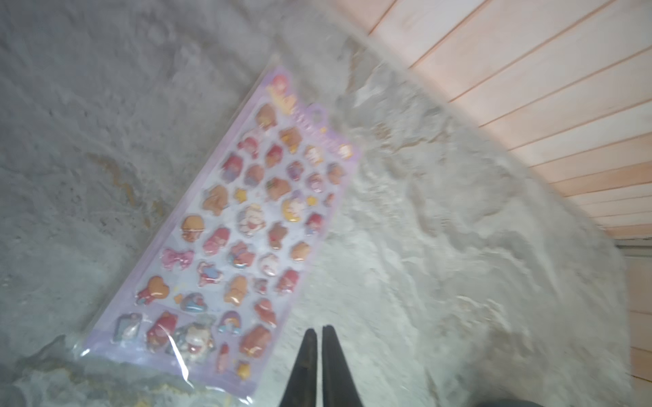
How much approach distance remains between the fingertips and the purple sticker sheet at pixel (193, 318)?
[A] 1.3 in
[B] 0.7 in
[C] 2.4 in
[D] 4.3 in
A
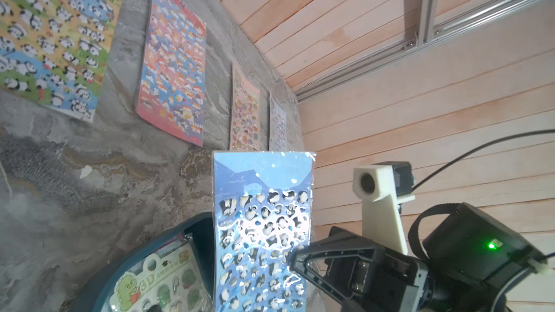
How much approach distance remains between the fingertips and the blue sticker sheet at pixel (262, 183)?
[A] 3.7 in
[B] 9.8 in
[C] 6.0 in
A
